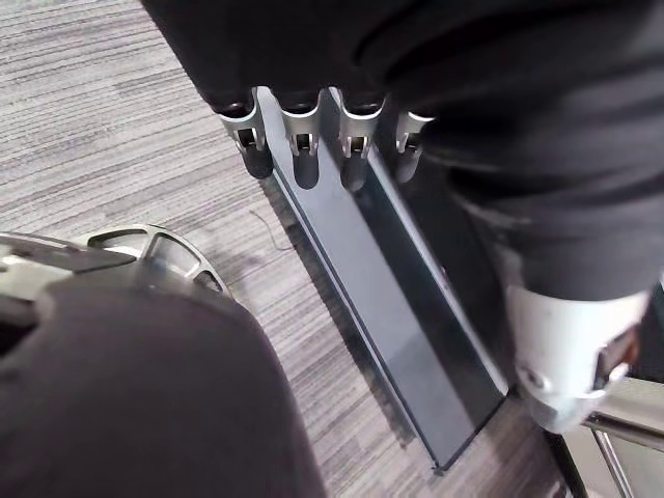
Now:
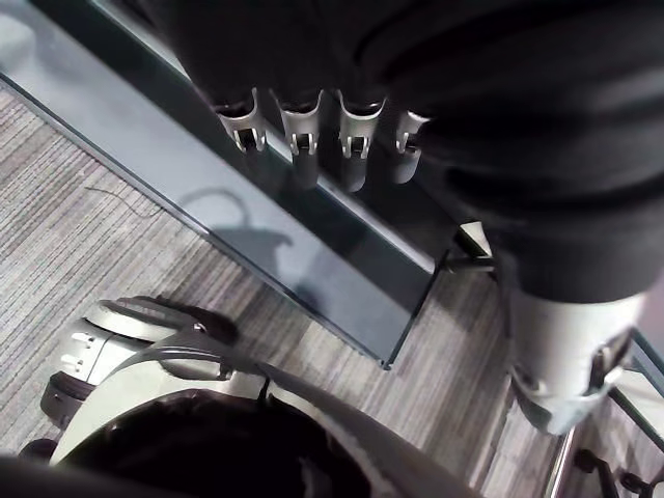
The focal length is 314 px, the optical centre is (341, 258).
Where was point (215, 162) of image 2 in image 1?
[364, 229]
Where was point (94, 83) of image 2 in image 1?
hidden
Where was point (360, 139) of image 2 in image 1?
on the gripper
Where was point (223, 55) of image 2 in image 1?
on the gripper
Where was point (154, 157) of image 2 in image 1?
[324, 210]
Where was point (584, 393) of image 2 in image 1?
on the gripper
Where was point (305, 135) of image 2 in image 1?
on the gripper
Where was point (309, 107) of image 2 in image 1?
on the gripper
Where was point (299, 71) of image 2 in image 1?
on the gripper
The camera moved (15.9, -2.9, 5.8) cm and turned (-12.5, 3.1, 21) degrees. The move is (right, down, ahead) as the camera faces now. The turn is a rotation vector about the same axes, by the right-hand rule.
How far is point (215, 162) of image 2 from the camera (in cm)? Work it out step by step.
Match in image 1: (364, 229)
Lens distortion: small
With the camera's turn undone = (364, 229) rotated by (12.5, -3.1, -21) degrees = (323, 155)
Parallax in x = 323 - 215 = 108 px
Pixels from centre = 323 - 341 = -18 px
Depth = (focal length * move right - pixels from centre * move ahead) / parallax = (314 * 15.9 - (-18) * 5.8) / 108 = (4992.6 - (-104.4)) / 108 = 5097 / 108 = 47.2 cm
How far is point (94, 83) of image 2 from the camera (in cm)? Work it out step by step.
Match in image 1: hidden, so can't triangulate
Depth: about 41.6 cm
